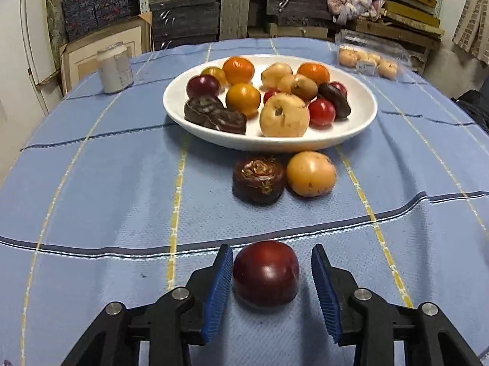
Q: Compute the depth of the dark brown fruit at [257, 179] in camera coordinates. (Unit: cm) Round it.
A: 17cm
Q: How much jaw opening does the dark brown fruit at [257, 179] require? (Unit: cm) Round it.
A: 4cm
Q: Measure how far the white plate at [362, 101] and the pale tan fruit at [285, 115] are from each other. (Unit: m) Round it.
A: 0.14m
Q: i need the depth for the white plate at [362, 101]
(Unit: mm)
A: 263mm
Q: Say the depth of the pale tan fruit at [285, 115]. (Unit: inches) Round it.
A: 7in
